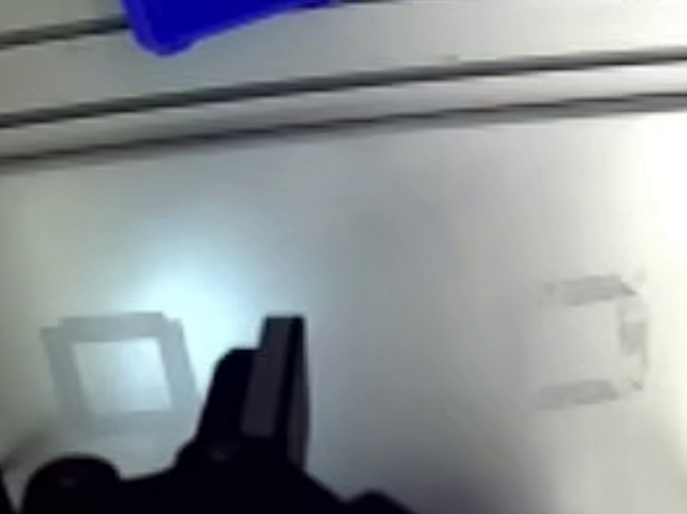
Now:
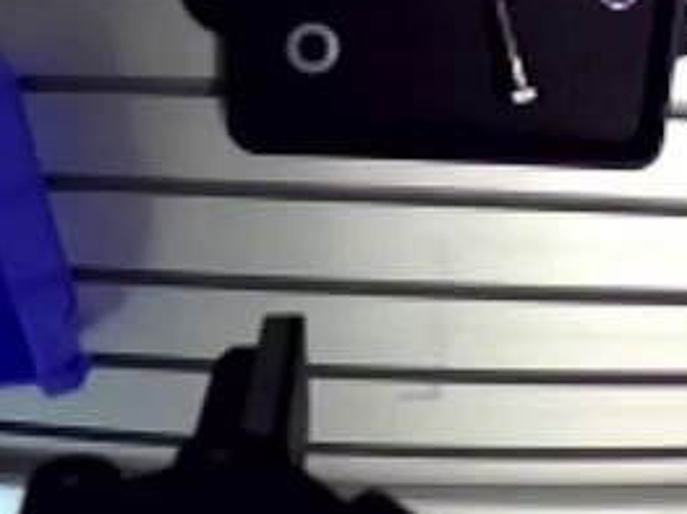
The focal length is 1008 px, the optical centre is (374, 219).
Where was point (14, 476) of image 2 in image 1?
[257, 141]
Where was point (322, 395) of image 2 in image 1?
[552, 7]
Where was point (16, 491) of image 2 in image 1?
[261, 156]
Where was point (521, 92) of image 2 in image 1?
out of view
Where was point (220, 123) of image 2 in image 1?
out of view
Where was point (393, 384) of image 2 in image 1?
out of view
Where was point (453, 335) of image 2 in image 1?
out of view
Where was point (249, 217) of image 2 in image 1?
out of view
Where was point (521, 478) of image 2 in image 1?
out of view
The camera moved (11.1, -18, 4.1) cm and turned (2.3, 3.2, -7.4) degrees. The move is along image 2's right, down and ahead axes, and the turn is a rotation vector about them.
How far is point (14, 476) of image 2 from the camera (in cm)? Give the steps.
Match in image 1: (257, 141)
Lens distortion: too large to triangulate
Estimated depth ≈ 53.5 cm
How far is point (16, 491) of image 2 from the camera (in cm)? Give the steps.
Match in image 1: (261, 156)
Lens distortion: too large to triangulate
Estimated depth ≈ 53.4 cm
